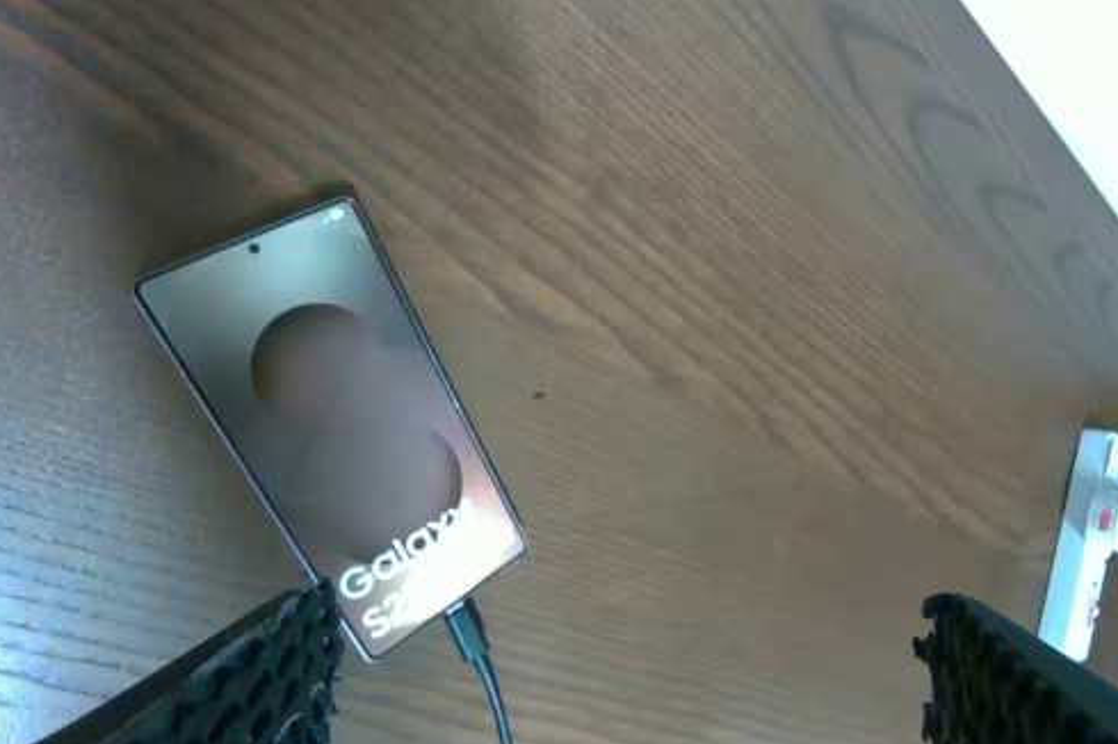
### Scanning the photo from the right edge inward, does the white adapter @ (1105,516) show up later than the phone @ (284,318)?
No.

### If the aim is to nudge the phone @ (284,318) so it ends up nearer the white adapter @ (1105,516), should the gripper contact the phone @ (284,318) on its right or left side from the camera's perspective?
Left.

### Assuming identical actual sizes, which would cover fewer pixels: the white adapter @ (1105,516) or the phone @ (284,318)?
The white adapter.

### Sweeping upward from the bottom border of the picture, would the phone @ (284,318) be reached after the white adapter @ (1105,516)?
Yes.

